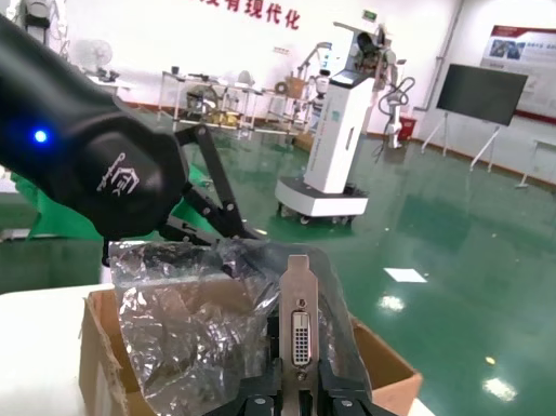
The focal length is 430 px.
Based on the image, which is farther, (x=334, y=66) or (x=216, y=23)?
(x=334, y=66)

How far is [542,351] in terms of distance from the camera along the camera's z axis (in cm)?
223.4

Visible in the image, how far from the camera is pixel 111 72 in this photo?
16.982 ft

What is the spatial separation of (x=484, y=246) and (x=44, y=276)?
3.287m

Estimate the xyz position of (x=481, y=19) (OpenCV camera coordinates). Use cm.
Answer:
(308.0, -284.4, 640.5)

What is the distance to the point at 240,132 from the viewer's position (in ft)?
19.471

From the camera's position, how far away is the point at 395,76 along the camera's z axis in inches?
122.61

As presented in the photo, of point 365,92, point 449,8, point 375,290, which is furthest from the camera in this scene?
point 449,8

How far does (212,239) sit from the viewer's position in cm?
29.7

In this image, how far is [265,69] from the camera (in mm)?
6160

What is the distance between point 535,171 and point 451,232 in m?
3.029

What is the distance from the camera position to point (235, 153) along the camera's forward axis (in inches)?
196.04

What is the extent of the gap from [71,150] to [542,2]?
7264 millimetres

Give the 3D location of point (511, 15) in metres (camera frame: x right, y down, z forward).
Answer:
(3.364, -2.779, 6.113)

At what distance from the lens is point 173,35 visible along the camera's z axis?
557.9cm

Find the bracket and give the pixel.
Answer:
(301,327)

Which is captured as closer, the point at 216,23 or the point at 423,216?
the point at 423,216

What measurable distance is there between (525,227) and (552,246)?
45.0 centimetres
